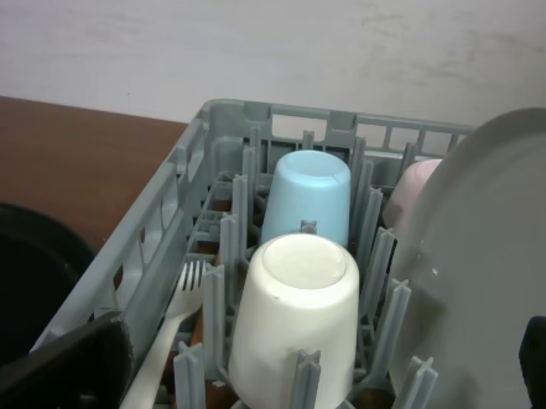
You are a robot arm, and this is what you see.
**What's the remaining forward stroke to the white plastic fork near column 170, row 319?**
5.7 in.

**Exercise: find the lateral displacement from the fingertips to the white plastic fork near column 170, row 319.**
4.2 in left.

